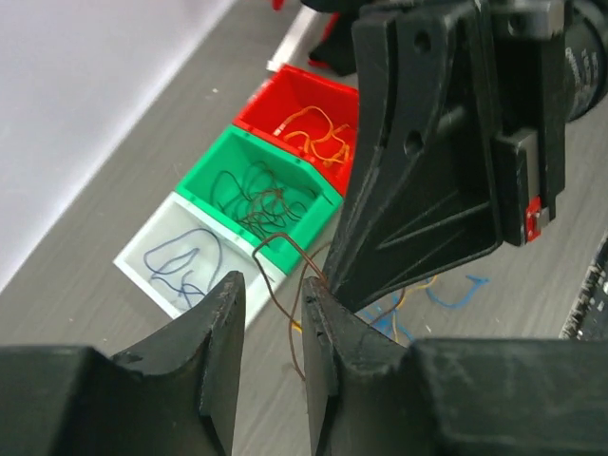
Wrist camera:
**Looking at this photo, what's the depth of the spot at pixel [84, 357] (millimeters)? Number only.**
37

**Nearer to camera: the spot at pixel [70, 305], or the spot at pixel [596, 229]?**
spot at pixel [596, 229]

**Give me the depth of the spot at pixel [84, 339]. Use millimeters. Number only.**
559

**Give me the range from the camera to the spot at pixel [171, 95]. Use millimeters. Number only.**
732

**how far apart the spot at pixel [84, 357] and the spot at pixel [171, 95]
Use millimeters. Number only.**
772

**Report the point-to-point distance between the spot at pixel [84, 339] and the spot at pixel [493, 412]. Use millimeters. Number only.**
637

